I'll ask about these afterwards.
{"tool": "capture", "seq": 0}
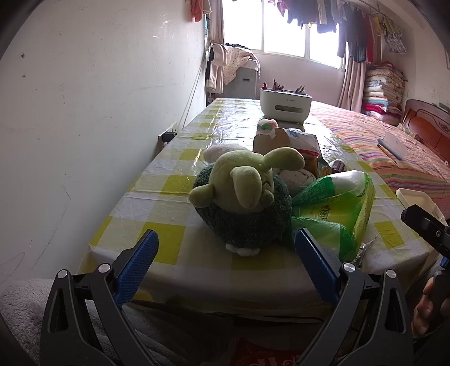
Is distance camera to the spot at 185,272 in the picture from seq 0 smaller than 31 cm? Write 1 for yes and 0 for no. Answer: 1
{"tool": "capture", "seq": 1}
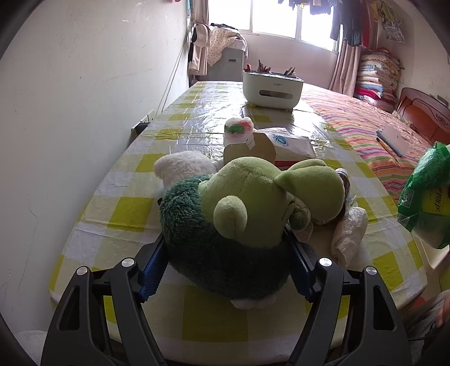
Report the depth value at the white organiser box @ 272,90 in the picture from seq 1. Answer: 47.1 cm from the camera.
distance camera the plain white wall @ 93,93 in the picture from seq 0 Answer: Around 31.8 cm.
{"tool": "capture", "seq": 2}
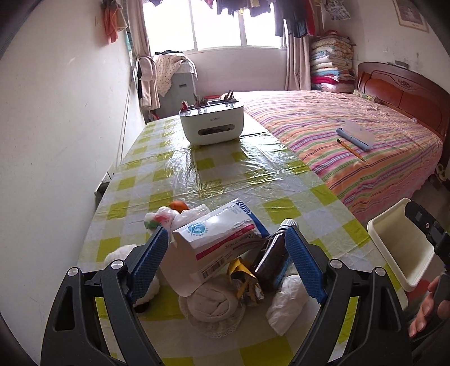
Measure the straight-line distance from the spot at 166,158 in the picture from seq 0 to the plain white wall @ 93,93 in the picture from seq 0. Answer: I get 30.7 cm.
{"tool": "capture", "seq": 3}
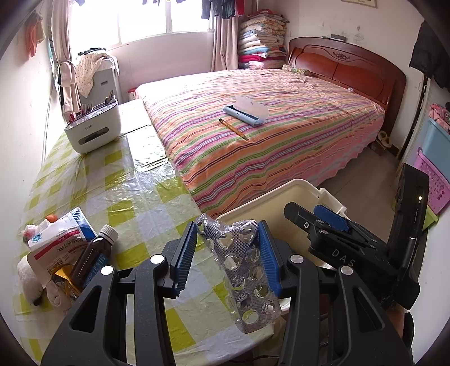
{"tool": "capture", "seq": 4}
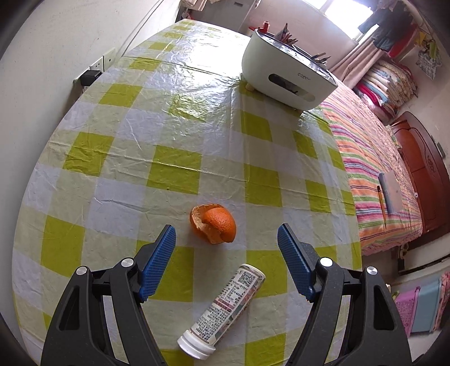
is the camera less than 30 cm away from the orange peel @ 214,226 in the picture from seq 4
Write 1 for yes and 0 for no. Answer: 1
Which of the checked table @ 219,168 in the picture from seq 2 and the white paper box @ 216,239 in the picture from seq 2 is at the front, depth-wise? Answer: the white paper box
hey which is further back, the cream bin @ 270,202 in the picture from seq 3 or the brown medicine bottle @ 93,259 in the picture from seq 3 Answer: I think the cream bin.
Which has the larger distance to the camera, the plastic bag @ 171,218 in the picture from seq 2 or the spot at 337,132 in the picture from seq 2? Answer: The spot at 337,132 in the picture from seq 2, it's more distant.
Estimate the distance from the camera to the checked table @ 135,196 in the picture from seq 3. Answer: That's 30.5 cm.
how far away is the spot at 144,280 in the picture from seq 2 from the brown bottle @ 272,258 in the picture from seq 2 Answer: approx 15.5 cm
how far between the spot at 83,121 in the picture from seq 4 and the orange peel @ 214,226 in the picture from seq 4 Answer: Roughly 22.1 cm.
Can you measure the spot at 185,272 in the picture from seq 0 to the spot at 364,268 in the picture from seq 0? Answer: Around 20.7 cm.
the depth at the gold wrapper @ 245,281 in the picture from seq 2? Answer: Approximately 16.4 cm.
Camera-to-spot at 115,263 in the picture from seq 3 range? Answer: Close to 20.6 cm.
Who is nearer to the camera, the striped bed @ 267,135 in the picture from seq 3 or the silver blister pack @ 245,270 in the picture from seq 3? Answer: The silver blister pack is in front.
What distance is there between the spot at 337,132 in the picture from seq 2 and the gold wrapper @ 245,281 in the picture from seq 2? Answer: They're about 62.1 cm apart.
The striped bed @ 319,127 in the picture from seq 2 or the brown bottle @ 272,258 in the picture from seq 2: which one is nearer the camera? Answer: The nearer one is the brown bottle.
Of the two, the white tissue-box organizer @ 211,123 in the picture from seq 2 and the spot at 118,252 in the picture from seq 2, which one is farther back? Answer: The more distant is the white tissue-box organizer @ 211,123 in the picture from seq 2.
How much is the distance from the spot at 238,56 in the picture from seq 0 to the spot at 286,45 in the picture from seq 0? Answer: Roughly 108.9 cm in a straight line.
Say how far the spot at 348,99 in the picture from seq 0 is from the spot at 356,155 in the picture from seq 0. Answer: Around 274.8 cm, point to point.
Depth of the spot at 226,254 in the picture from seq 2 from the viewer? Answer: It's about 19.4 cm away.
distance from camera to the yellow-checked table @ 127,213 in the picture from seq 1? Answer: 19.9 cm, roughly.
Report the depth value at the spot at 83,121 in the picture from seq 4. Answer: I'd estimate 16.3 cm.
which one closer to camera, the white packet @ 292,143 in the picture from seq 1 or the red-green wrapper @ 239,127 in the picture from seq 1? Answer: Pretty sure it's the white packet.
